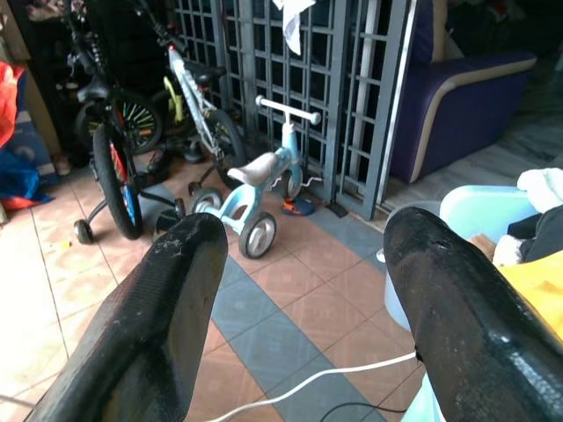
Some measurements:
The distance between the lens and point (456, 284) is 6.7 centimetres.
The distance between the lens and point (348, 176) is 151.4 centimetres.
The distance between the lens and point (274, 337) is 106.2 centimetres.
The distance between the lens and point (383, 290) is 118.4 centimetres.
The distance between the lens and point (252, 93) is 177.8 centimetres.
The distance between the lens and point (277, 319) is 110.9 centimetres.
